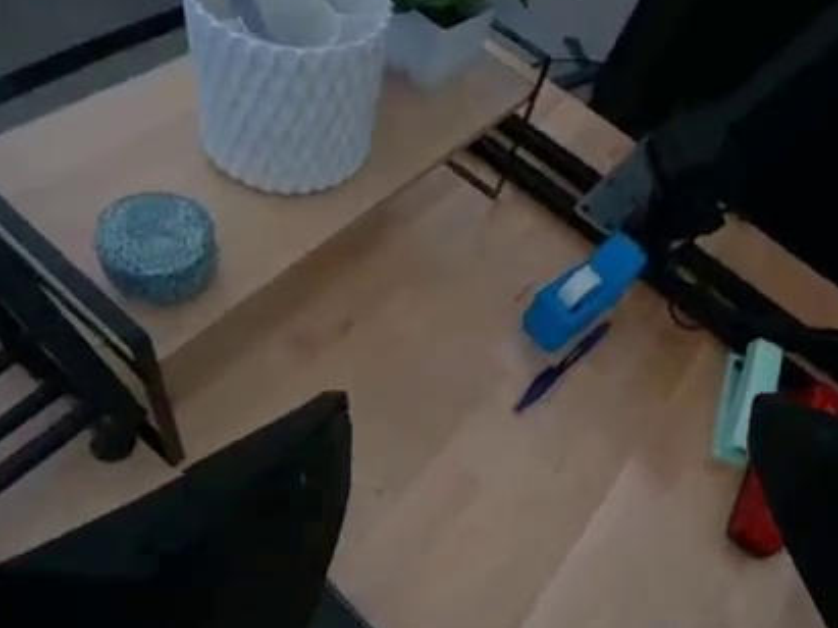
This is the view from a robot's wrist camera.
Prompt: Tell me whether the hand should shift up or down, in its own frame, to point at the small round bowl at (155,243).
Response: down

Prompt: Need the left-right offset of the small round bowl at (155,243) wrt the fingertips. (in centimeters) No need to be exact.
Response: 19 to the left

